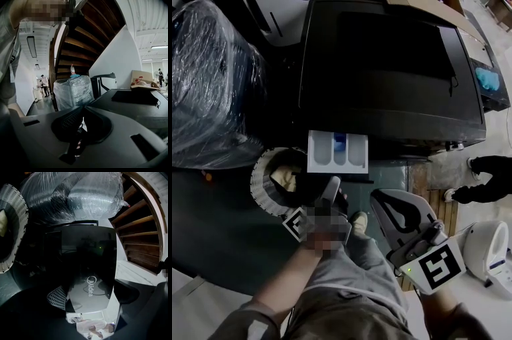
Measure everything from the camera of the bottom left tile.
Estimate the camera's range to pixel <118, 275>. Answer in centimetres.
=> 230.0
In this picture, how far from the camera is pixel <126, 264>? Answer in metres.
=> 1.519
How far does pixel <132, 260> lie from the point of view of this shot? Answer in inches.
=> 52.2
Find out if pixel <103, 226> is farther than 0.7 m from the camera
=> Yes
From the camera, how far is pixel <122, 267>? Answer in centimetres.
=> 199.4
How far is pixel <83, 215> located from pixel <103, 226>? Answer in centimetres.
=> 130.2
